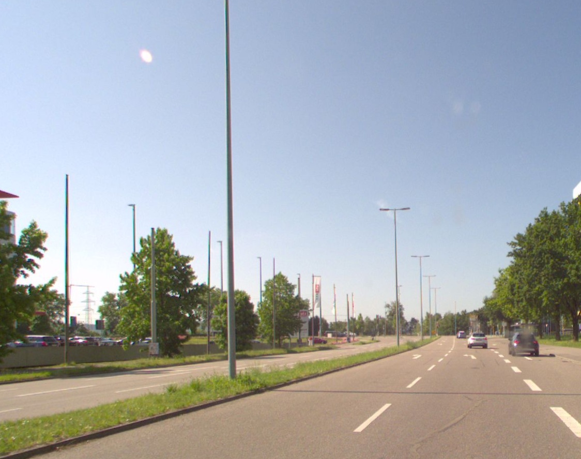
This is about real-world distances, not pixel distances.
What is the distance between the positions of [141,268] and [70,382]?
67.1ft

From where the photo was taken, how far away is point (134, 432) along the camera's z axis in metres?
7.93

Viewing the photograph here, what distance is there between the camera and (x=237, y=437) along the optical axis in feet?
24.1

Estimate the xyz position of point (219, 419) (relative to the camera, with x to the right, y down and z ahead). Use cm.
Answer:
(-120, 324, 888)

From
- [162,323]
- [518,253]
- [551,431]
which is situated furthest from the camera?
[518,253]

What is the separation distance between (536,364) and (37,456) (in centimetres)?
1967

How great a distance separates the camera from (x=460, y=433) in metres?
6.79

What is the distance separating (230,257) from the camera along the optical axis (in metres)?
14.2

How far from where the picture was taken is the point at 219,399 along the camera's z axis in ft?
36.1

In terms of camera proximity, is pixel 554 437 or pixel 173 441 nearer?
pixel 554 437

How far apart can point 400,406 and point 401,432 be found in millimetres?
2631

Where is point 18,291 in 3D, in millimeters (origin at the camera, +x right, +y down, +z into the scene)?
(-12580, 3244, 28320)

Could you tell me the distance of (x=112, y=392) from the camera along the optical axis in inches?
625

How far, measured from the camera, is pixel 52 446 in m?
7.07

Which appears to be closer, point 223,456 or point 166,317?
point 223,456

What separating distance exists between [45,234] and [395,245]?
24.2 m

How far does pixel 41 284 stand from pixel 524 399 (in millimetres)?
28311

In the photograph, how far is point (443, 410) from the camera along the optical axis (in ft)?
29.0

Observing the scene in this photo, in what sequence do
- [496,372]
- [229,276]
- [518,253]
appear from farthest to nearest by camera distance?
[518,253], [496,372], [229,276]

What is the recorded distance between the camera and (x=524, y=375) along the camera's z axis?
1520cm

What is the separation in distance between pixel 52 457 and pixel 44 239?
86.4ft

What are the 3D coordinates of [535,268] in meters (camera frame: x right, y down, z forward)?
(24.54, 3.26, 46.79)

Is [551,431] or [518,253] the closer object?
[551,431]
